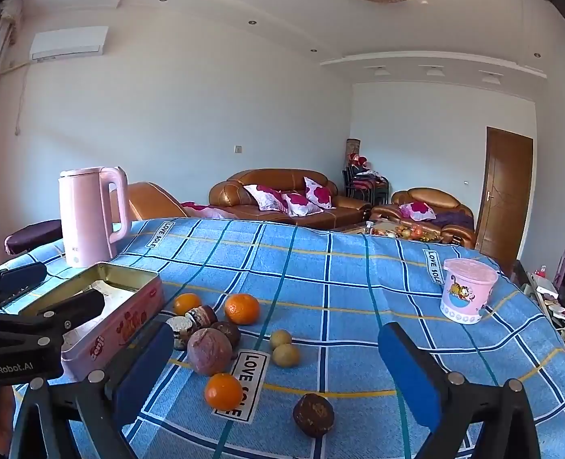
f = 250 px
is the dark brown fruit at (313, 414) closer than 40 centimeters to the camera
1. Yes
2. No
1. Yes
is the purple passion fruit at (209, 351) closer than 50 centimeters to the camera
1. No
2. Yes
2. Yes
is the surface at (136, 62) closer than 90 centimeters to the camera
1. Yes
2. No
2. No
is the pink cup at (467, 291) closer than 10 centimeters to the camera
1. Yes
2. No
2. No
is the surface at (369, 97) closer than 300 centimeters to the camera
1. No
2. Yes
1. No
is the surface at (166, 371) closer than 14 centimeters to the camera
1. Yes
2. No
2. No
